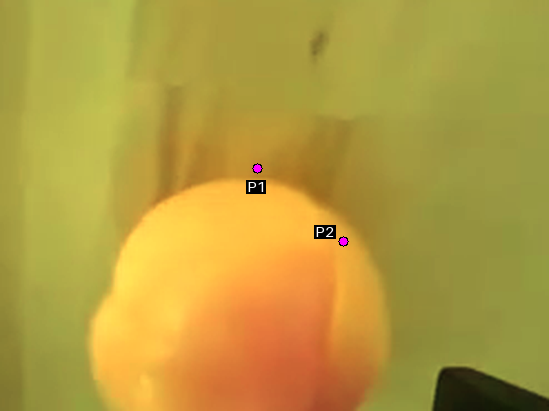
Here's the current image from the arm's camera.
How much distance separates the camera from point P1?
15.5 cm
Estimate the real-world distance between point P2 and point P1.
2.8 cm
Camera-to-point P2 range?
13.8 cm
